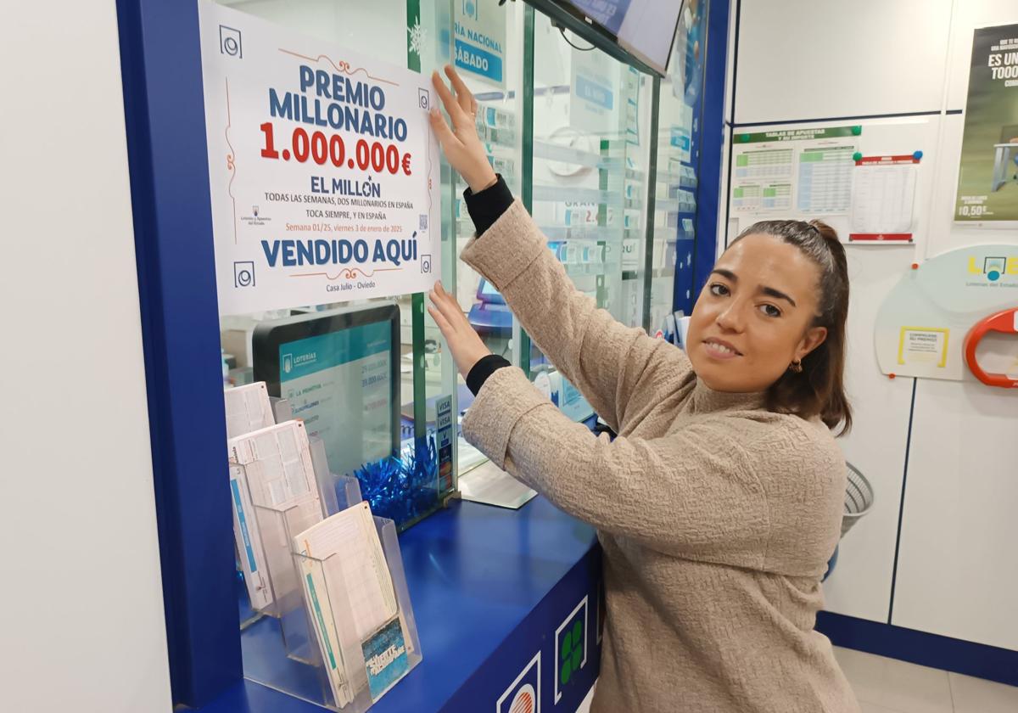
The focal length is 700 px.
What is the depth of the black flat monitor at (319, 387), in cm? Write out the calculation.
Opposite edges: (335, 308), (335, 474)
True size ≈ 30.1 cm
Size in the image = 474 - 308 = 166 px
Distance = focal length * true size / size in the image = 700 * 30.1 / 166 = 126.9 cm
